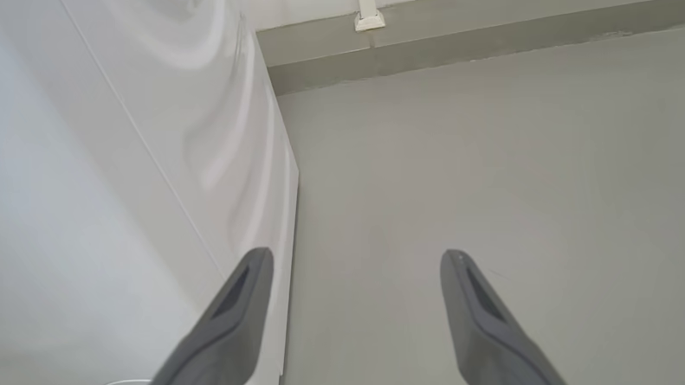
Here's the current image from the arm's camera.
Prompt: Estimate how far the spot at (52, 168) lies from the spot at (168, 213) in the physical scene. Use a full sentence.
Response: The real-world distance between the spot at (168, 213) and the spot at (52, 168) is approximately 8.2 centimeters.

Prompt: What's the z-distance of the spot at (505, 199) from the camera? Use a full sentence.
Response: The range from the camera to the spot at (505, 199) is 65.2 centimeters.

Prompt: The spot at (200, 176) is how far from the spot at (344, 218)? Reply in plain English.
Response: Straight-line distance, the spot at (344, 218) to the spot at (200, 176): 37.1 centimeters.

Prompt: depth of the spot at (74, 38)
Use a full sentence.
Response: The spot at (74, 38) has a depth from the camera of 22.6 centimeters.

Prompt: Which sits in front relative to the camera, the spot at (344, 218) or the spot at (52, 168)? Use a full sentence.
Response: Looking at the spot at (344, 218) and the spot at (52, 168), what sits nearer the lens is the spot at (52, 168).

